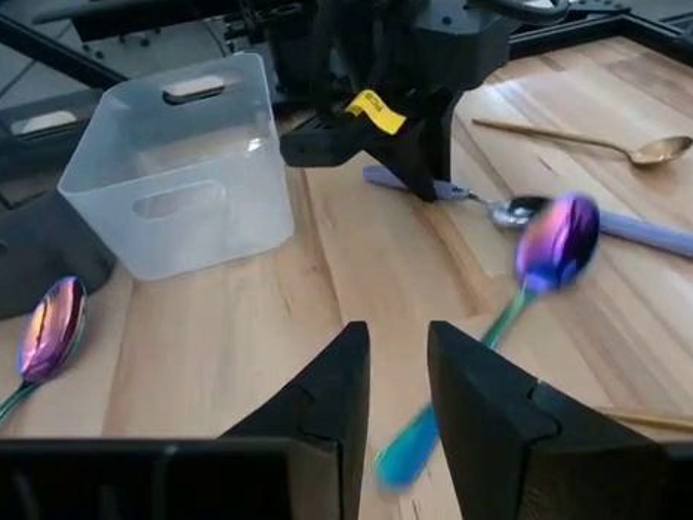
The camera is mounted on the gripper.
<question>To land on the iridescent spoon @ (561,233), should the gold handle @ (516,128) move up or down on screen?</question>
<answer>down</answer>
<question>Toward the iridescent spoon @ (561,233): does the gold handle @ (516,128) go closer to the camera or farther from the camera?</question>
<answer>closer</answer>
<question>To get to the gold handle @ (516,128) in this view, which way must the gold spoon @ (664,150) slide, left or right?</question>
<answer>left</answer>
<question>hand left of the iridescent spoon @ (561,233)? (Y/N)</question>
<answer>Y.</answer>
<question>To get the gold spoon @ (664,150) onto the iridescent spoon @ (561,233), is the required image direction down or up?</question>
<answer>down</answer>
<question>Determine whether a 45cm forward translation of the gripper leaves the fingertips short of the point level with the gold spoon @ (664,150). (Y/N)</question>
<answer>N.</answer>
